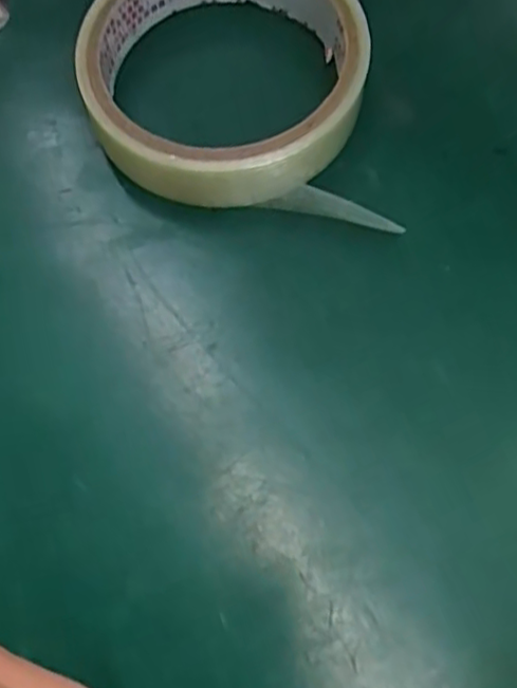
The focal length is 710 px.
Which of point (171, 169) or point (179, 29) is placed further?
point (179, 29)

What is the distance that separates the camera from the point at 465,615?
0.181m

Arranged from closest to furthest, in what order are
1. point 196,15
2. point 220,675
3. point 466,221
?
point 220,675
point 466,221
point 196,15

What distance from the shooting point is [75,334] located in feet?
0.691

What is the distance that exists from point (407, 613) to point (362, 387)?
2.40 inches

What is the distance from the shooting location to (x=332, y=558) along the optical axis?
0.615 ft

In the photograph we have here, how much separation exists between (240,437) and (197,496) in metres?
0.020

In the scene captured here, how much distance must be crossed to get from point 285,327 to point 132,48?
0.390 ft

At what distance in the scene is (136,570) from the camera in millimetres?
186

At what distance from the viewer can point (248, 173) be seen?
211mm

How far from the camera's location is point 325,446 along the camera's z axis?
0.198 m

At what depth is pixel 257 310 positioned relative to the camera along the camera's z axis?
21.3 centimetres

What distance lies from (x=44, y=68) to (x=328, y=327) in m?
0.144

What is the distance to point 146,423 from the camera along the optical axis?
0.202 m

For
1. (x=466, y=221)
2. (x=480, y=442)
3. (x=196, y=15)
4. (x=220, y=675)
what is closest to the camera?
(x=220, y=675)

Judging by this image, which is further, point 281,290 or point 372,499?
point 281,290

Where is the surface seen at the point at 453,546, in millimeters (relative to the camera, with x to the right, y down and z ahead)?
(51, 53, 187)

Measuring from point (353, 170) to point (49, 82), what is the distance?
11.6cm

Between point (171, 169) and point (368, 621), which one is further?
point (171, 169)

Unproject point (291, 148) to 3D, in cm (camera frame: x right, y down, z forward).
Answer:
(1.0, -5.8, 21.1)

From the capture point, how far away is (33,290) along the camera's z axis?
21.8 centimetres

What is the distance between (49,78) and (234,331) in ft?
0.402

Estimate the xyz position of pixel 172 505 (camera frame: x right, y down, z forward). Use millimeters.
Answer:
(-23, 44, 193)
